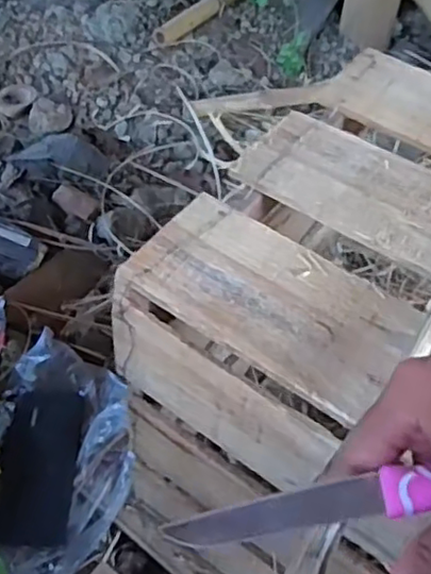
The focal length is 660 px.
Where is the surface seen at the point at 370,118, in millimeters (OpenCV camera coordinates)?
(124, -135, 528)

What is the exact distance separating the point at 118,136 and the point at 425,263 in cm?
73.2

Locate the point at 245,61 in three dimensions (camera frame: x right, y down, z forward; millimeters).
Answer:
(53, -408, 1173)

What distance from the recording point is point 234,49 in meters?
1.184

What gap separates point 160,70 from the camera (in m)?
1.142

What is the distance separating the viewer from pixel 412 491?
27.1 centimetres

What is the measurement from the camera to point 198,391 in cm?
44.0

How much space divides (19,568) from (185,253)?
42.4 centimetres

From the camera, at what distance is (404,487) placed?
0.272 metres

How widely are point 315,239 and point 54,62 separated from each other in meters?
0.686

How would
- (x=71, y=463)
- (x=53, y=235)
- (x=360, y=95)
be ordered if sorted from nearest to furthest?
(x=360, y=95), (x=71, y=463), (x=53, y=235)

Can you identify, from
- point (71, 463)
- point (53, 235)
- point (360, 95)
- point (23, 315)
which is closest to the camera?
point (360, 95)

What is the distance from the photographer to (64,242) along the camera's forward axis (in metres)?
0.908

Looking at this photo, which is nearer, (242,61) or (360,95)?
(360,95)

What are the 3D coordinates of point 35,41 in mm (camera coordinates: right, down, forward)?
(-321, -439, 1144)

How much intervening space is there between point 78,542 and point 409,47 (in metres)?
1.028

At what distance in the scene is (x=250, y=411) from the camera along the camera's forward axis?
411mm

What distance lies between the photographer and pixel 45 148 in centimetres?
100.1

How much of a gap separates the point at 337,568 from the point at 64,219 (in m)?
0.627

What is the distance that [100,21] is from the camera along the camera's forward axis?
1171 millimetres

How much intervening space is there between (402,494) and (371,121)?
33.8cm

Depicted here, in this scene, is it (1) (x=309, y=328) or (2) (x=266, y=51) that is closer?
(1) (x=309, y=328)
